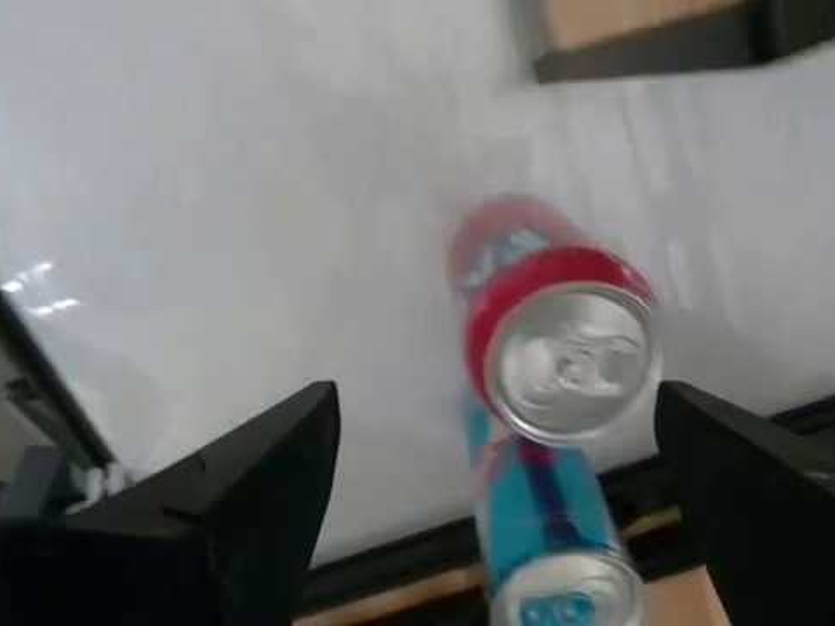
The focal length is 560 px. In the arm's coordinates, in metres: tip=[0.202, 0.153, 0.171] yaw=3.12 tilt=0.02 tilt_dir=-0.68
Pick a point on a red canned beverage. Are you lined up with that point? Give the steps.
Red canned beverage: pixel (562, 341)
Where the gripper would land: (489, 300)
Offset right in the picture ≈ 0.022 m
Offset up in the picture ≈ -0.012 m
Picture right, in the arm's axes = (cos(yaw), sin(yaw)) = (cos(3.12), sin(3.12)) = (-1.000, 0.022)
Picture up, in the arm's axes = (-sin(yaw), cos(yaw)) = (-0.022, -1.000)
Move = offset right × picture right + offset up × picture up = 0.022 × (-1.000, 0.022) + (-0.012) × (-0.022, -1.000) = (-0.022, 0.012) m
Target = tip + move = (0.202, 0.153) + (-0.022, 0.012) = (0.180, 0.165) m
Length of the move = √((-0.022)² + 0.012²) = 0.025 m
Lined up (within 0.02 m)? 0.025 ≥ 0.02, so no
